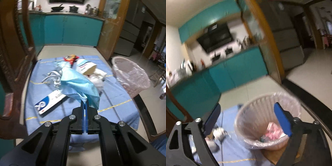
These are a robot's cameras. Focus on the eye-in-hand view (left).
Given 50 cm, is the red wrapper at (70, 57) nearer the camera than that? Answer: Yep.
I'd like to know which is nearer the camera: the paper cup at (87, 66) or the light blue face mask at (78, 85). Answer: Closer: the light blue face mask
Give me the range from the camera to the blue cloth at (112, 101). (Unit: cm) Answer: Its depth is about 27.4 cm.
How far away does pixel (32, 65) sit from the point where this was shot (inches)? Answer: Its depth is about 13.7 in.
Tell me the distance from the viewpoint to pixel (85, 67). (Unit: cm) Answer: The camera is 30.3 cm from pixel (85, 67).
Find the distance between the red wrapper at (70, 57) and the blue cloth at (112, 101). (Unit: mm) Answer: About 280 mm apart.
